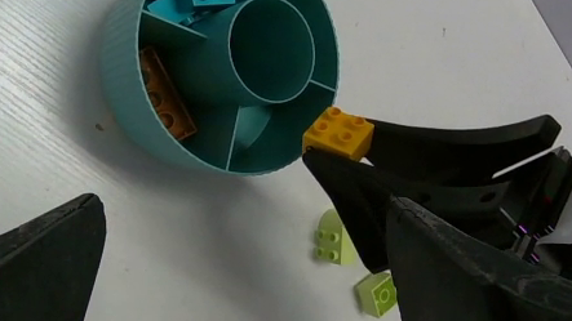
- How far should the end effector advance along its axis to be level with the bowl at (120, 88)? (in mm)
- 138 millimeters
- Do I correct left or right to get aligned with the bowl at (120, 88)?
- left
